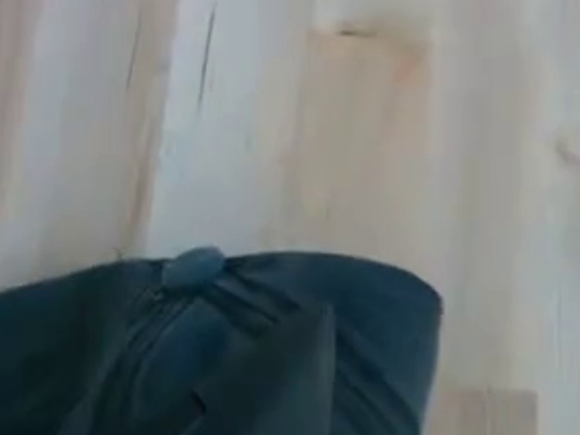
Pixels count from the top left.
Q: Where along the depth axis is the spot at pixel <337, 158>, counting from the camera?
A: The spot at pixel <337, 158> sits about 0.233 m away.
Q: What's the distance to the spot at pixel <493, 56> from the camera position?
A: The spot at pixel <493, 56> sits about 0.243 m away.
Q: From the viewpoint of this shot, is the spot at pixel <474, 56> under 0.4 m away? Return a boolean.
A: True
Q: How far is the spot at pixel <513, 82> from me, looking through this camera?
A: Somewhere near 0.241 m.
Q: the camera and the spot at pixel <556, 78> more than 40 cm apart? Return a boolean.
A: False
